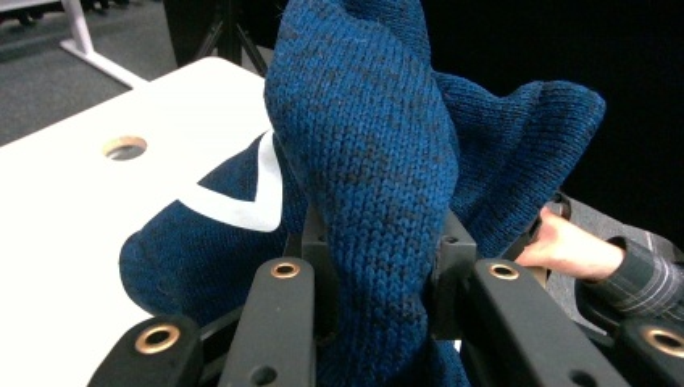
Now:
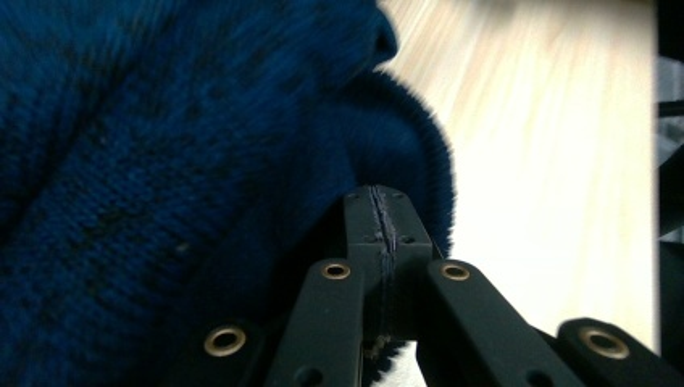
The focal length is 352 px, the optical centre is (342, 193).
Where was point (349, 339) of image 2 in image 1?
on the gripper
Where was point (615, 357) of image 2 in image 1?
on the gripper
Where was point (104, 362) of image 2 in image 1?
out of view
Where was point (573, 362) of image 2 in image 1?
on the gripper
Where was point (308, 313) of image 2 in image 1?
on the gripper
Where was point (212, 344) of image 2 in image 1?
on the gripper
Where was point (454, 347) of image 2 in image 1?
on the gripper
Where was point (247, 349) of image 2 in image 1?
on the gripper
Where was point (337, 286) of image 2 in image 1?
on the gripper
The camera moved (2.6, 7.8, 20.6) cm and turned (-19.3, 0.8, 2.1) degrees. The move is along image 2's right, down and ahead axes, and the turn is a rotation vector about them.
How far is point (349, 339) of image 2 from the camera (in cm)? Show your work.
Match in image 1: it moves with the camera, so can't triangulate
Estimated depth ≈ 5.4 cm
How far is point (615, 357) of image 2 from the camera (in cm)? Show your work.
Match in image 1: it moves with the camera, so can't triangulate
Estimated depth ≈ 5.3 cm
